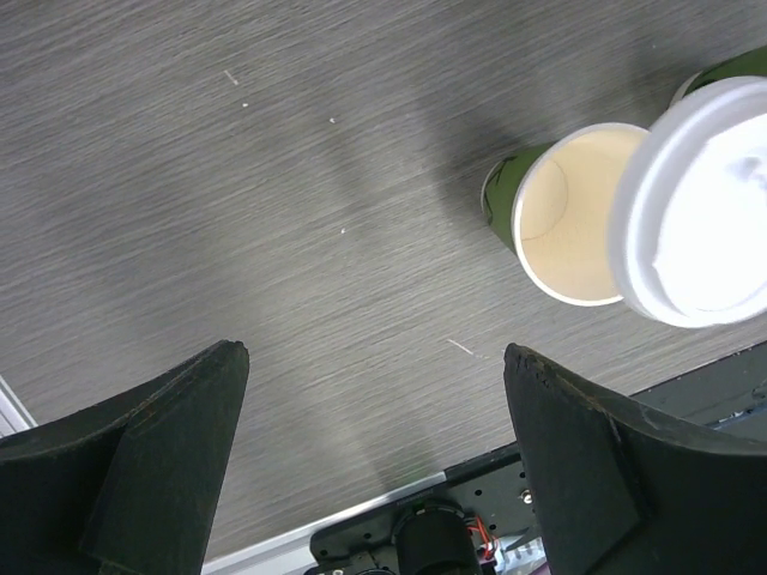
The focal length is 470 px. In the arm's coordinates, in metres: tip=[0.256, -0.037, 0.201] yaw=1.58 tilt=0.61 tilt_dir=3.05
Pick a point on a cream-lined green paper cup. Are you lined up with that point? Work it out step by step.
Cream-lined green paper cup: pixel (547, 197)
Spot straight below the gripper: (358, 245)
Offset right in the picture ~ 0.131 m
Offset up in the picture ~ 0.034 m
Picture right, in the arm's axes = (cos(yaw), sin(yaw)) = (cos(1.58), sin(1.58)) = (-0.009, 1.000)
Picture up, in the arm's axes = (-sin(yaw), cos(yaw)) = (-1.000, -0.009)
Move = offset right * picture right + offset up * picture up = 0.131 * (-0.009, 1.000) + 0.034 * (-1.000, -0.009) = (-0.035, 0.131) m
Target = tip + move = (0.256, -0.037) + (-0.035, 0.131) = (0.221, 0.094) m
Distance to move = sqrt((-0.035)**2 + 0.131**2) = 0.136 m
Lined up (within 0.02 m)? 0.136 >= 0.02, so no
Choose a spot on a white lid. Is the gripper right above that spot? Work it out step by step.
White lid: pixel (688, 218)
Spot straight below the gripper: (358, 245)
Offset right in the picture ~ 0.105 m
Offset up in the picture ~ 0.040 m
Picture right, in the arm's axes = (cos(yaw), sin(yaw)) = (cos(1.58), sin(1.58)) = (-0.009, 1.000)
Picture up, in the arm's axes = (-sin(yaw), cos(yaw)) = (-1.000, -0.009)
Move = offset right * picture right + offset up * picture up = 0.105 * (-0.009, 1.000) + 0.040 * (-1.000, -0.009) = (-0.041, 0.105) m
Target = tip + move = (0.256, -0.037) + (-0.041, 0.105) = (0.215, 0.068) m
Distance to move = sqrt((-0.041)**2 + 0.105**2) = 0.113 m
Lined up (within 0.02 m)? 0.113 >= 0.02, so no
